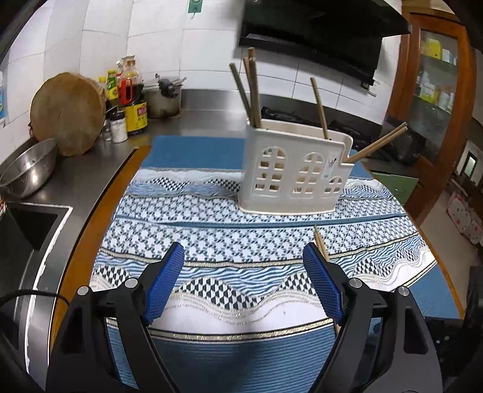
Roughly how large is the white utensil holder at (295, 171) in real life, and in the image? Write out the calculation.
Real size ≈ 15.5 cm
Edges: (291, 214), (302, 124)
Size in the image = √((302 - 291)² + (214 - 124)²) = 91 px
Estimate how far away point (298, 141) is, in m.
0.237
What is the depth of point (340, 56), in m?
0.755
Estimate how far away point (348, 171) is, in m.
0.286
